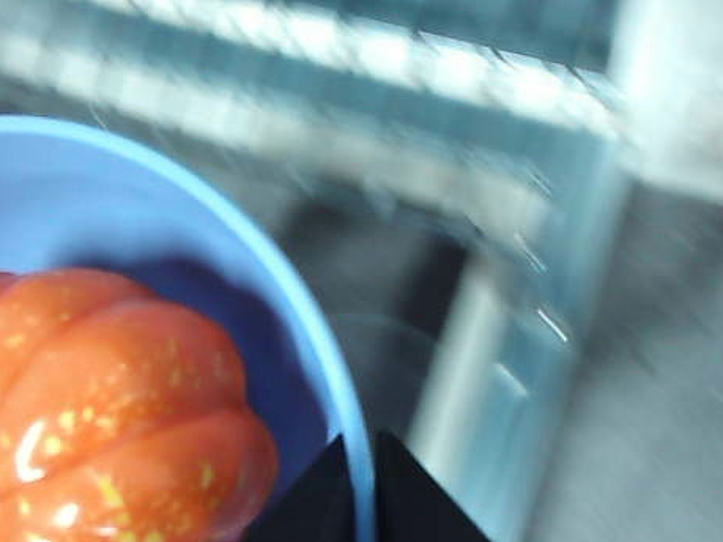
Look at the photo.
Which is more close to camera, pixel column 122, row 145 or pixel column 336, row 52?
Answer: Pixel column 122, row 145.
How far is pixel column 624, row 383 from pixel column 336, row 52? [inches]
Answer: 6.4 in.
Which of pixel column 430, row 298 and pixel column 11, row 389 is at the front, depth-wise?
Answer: Pixel column 11, row 389.
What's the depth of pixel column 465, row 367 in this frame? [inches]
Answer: 10.0 in.
